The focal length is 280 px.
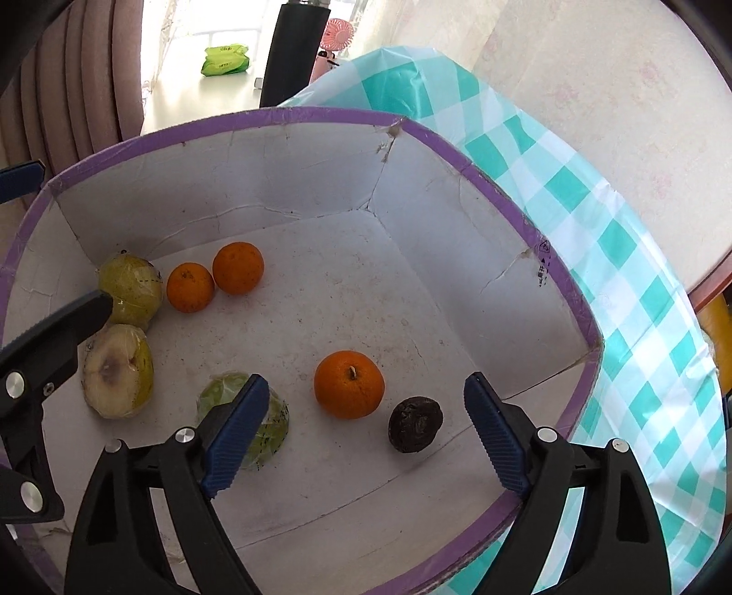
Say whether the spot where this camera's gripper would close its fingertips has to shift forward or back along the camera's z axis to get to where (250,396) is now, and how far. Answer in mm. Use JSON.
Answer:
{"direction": "back", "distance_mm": 34}

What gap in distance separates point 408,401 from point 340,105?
24.0 centimetres

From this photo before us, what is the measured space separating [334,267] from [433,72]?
0.211 metres

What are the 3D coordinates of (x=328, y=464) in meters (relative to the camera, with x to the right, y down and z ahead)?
(-0.026, 0.105, 0.162)

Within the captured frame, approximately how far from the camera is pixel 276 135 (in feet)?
0.592

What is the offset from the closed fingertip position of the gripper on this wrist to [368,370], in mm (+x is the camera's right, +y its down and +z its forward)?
(-1, 4, 39)

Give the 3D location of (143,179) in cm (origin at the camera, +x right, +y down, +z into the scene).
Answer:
(-16.2, -8.9, 14.0)

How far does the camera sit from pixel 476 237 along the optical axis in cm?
20.7

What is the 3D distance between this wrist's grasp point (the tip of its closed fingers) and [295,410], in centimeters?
7.7

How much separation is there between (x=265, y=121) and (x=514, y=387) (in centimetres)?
28.0

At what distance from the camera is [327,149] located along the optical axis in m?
0.211

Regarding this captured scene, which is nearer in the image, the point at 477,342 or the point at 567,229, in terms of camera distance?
the point at 477,342

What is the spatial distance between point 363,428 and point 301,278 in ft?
0.423

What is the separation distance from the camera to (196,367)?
16.9 cm

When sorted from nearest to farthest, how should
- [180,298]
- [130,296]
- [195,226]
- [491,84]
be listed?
[130,296] → [180,298] → [195,226] → [491,84]

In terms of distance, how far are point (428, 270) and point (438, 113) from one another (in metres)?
0.157

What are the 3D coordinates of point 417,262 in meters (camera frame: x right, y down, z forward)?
(0.047, -0.038, 0.262)

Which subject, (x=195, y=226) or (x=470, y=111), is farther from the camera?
(x=470, y=111)

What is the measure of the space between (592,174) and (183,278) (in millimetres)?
516

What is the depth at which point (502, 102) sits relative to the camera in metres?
0.293

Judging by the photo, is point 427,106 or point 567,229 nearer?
point 427,106

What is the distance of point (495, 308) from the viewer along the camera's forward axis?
206mm

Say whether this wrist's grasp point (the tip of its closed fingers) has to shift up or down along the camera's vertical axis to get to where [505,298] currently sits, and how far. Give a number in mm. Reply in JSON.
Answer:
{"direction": "up", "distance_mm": 41}

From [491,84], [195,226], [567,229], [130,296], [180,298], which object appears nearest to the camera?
[130,296]

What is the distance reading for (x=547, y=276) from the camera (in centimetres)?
16.5

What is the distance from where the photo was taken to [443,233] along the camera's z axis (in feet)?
0.758

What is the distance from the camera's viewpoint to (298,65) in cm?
25.5
